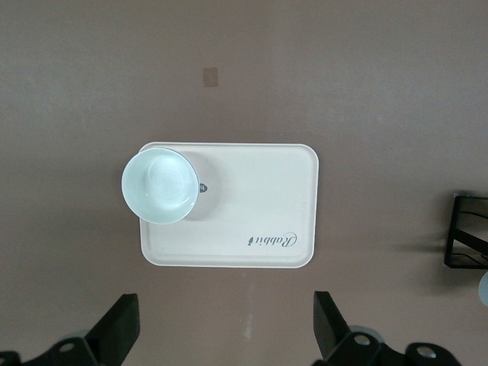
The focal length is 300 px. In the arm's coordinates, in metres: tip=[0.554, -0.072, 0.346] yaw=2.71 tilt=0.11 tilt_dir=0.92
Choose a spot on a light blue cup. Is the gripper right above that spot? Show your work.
Light blue cup: at (160, 179)
Spot straight below the gripper: (245, 182)
Offset right in the image ≈ -0.142 m
Offset up in the image ≈ 0.010 m
Image right, in the arm's axes = (cos(yaw), sin(yaw)) = (cos(2.71), sin(2.71)) = (-0.908, 0.418)
Image up, in the arm's axes = (-sin(yaw), cos(yaw)) = (-0.418, -0.908)
Move = offset right × image right + offset up × image up = -0.142 × (-0.908, 0.418) + 0.010 × (-0.418, -0.908) = (0.125, -0.068) m
Goal = tip + move = (0.554, -0.072) + (0.125, -0.068) = (0.679, -0.140) m
Length of the move = √(0.125² + (-0.068)²) = 0.142 m
Lined up (within 0.02 m)? 0.142 ≥ 0.02, so no
